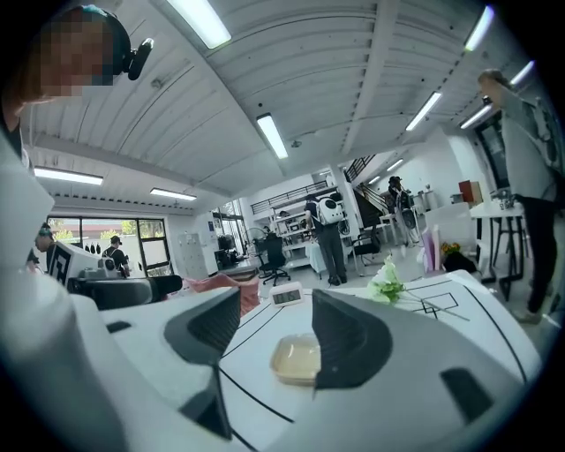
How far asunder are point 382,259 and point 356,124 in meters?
2.691

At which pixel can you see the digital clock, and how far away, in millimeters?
(289,296), 490 millimeters

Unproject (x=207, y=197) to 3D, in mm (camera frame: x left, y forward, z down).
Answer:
(2214, 3868, -913)

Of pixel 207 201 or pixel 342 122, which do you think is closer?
pixel 342 122

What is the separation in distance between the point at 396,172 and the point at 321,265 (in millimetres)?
3989

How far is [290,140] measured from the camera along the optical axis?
2.495 meters

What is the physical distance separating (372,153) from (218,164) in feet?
13.092

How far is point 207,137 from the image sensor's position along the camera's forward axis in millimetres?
1770

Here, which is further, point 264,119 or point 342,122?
point 342,122

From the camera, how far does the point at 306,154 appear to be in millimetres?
3185

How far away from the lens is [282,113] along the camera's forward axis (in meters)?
1.745

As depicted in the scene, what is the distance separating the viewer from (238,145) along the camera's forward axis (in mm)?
2183

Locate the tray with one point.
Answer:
[296, 361]

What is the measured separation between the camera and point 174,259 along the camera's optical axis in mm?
3534

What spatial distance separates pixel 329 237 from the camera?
1963mm

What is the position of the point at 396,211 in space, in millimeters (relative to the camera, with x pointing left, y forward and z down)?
(-2612, 2355, -328)

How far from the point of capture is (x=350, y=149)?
300.9cm

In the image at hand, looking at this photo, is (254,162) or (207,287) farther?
(254,162)

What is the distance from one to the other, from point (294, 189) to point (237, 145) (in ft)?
8.486
